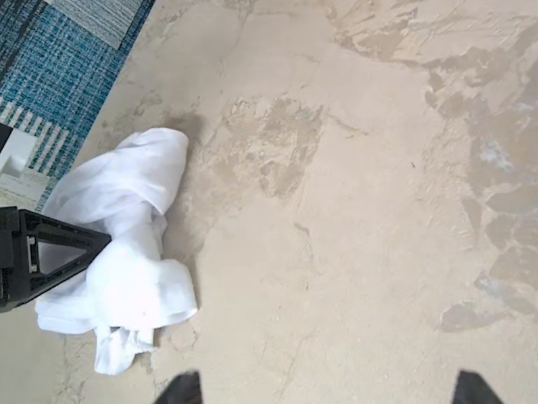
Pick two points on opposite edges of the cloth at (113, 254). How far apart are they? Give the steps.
True size ~ 19.2 cm
Edges: (107, 152), (120, 372)
Apparent size = sqrt((120 - 107)**2 + (372 - 152)**2) = 220 px
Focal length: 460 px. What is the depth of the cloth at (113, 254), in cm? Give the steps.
Distance from the camera = focal length * true size / apparent size = 460 * 19.2 / 220 = 40.1 cm
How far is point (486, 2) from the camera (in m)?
0.322
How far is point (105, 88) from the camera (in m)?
0.732
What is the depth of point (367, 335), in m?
0.274
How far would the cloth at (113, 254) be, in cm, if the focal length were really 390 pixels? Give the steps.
Distance from the camera = focal length * true size / apparent size = 390 * 19.2 / 220 = 34.0 cm
